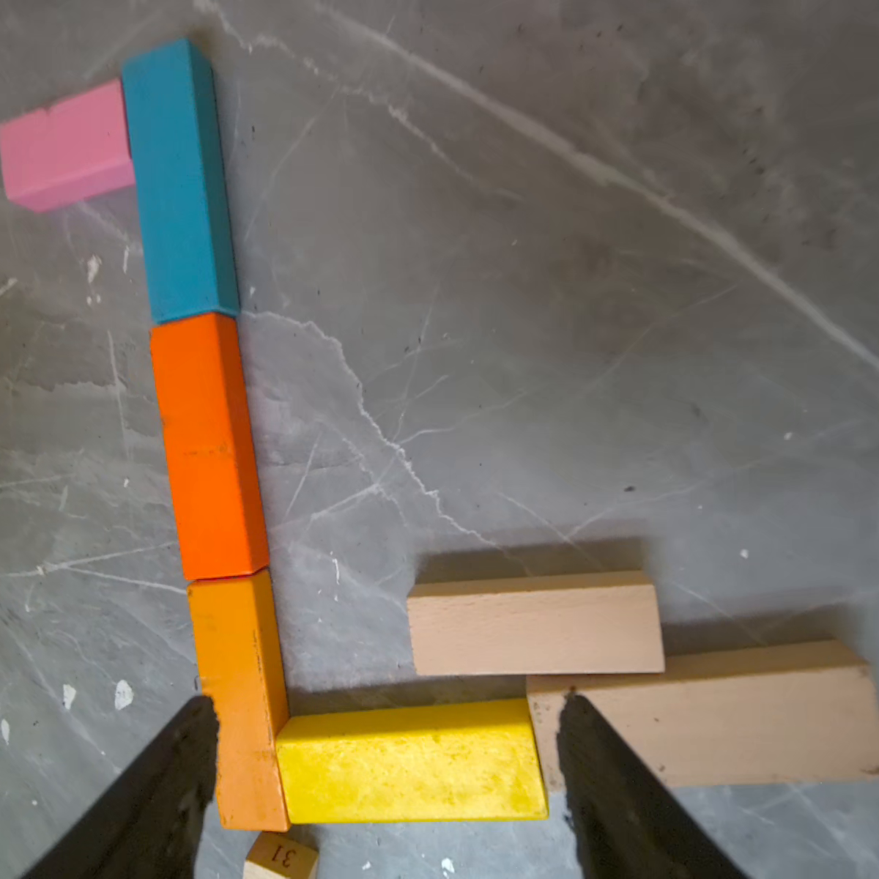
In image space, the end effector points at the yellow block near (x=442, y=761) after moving down.
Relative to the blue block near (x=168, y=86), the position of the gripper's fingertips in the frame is lower.
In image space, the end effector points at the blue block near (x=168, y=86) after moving up.
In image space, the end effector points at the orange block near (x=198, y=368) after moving up.
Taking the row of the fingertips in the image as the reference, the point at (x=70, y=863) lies below it.
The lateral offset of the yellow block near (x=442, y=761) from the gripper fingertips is 21 millimeters to the right.
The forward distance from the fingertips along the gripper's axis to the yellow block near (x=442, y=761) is 41 millimeters.
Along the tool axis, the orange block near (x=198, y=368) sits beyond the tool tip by 112 millimeters.
